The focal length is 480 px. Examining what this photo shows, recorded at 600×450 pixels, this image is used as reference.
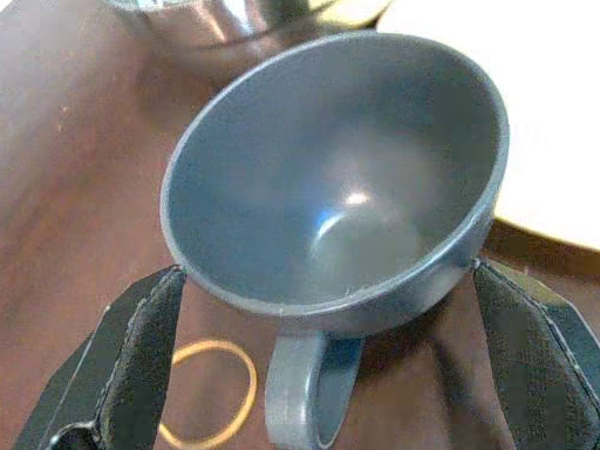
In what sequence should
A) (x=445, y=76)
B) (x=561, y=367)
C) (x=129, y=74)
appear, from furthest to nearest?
(x=129, y=74), (x=445, y=76), (x=561, y=367)

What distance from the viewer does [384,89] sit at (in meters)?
0.155

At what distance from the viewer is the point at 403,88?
15.0 cm

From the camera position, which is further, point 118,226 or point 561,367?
point 118,226

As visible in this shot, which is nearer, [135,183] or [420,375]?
[420,375]

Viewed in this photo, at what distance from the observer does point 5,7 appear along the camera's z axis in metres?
0.517

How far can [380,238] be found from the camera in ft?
0.544

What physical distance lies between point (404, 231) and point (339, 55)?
2.43 inches

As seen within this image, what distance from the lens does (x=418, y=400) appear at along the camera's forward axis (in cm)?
14.3

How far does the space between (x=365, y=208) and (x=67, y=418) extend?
0.425 feet

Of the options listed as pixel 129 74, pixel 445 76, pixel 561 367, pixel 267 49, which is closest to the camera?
pixel 561 367

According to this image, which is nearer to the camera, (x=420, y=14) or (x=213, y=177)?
(x=213, y=177)

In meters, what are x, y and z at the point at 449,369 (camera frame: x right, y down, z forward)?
(0.045, 0.043, 0.145)

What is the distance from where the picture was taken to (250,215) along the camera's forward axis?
0.536ft

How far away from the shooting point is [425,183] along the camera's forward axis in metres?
0.158

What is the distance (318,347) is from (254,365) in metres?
0.064

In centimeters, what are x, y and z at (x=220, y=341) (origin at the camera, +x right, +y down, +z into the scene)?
(-2.9, 4.3, 17.8)

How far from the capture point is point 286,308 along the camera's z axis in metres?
0.097

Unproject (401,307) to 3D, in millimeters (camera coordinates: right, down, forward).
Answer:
(21, 17, 100)

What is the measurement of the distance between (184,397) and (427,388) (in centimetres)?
8.4

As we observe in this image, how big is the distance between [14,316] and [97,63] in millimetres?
214

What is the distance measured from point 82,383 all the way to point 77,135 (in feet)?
0.902

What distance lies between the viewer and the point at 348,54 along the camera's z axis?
0.498 feet
